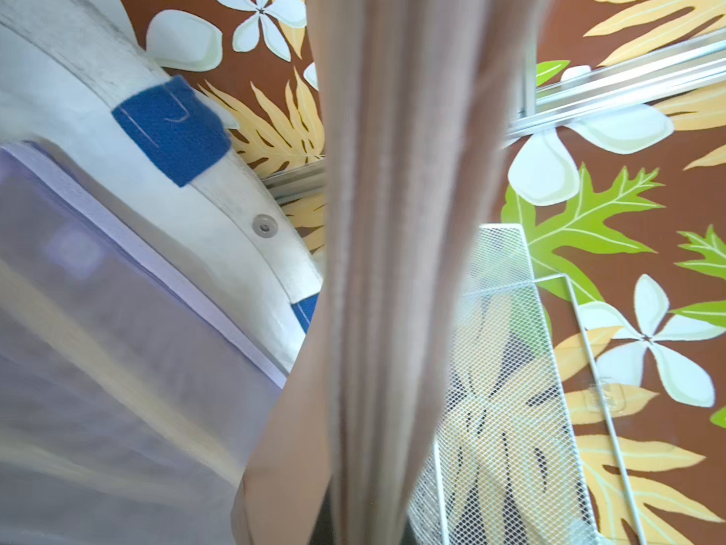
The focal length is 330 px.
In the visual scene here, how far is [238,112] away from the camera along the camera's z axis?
43.6 cm

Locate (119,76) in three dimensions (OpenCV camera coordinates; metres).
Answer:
(-0.093, -0.070, 0.125)

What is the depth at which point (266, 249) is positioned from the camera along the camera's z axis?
8.18 inches

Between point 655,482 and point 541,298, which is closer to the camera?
point 655,482

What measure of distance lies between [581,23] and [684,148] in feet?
0.505

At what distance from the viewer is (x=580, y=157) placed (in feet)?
1.226

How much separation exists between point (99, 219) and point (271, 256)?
90 millimetres

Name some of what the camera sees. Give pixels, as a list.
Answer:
- purple translucent pouch [44,337]

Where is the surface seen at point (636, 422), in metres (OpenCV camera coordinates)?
(0.221, 0.113, 0.268)

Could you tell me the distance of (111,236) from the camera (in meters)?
0.174

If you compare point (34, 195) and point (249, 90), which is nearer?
point (34, 195)

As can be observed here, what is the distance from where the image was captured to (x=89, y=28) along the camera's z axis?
11.0 centimetres

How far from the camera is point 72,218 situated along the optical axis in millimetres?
162

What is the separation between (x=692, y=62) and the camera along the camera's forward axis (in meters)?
0.337

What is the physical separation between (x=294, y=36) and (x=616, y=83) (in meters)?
0.350

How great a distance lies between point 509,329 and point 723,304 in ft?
0.535

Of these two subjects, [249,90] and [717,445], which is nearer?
[717,445]

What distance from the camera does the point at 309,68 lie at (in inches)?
14.87
